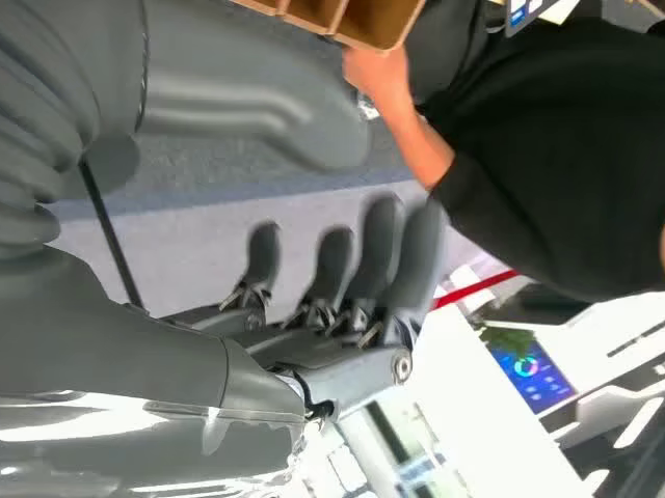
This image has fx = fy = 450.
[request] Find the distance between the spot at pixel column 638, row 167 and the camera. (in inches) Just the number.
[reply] 21.7
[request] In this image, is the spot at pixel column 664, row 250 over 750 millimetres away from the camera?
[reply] no
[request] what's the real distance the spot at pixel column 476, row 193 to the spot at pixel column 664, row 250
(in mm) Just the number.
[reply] 253
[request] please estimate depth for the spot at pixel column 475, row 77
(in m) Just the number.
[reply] 0.719
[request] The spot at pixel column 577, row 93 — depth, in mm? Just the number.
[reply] 614
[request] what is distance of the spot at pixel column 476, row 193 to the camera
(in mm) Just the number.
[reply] 651
